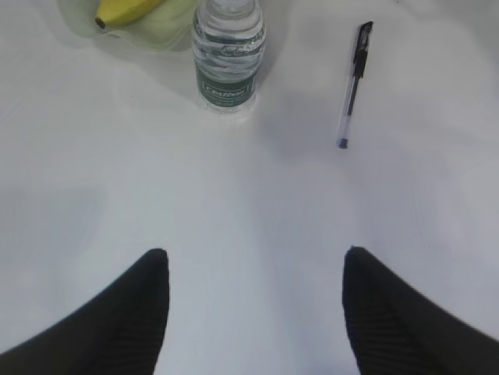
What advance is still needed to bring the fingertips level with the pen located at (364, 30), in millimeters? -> 356 mm
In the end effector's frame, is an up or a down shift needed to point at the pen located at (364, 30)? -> Up
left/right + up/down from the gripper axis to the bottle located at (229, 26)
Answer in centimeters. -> 1.8 cm left, 7.3 cm up
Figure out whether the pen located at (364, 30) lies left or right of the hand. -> Right
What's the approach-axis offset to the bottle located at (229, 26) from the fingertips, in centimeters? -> 18.8 cm
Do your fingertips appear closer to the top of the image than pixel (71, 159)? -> No
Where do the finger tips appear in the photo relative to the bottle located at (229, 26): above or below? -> Below
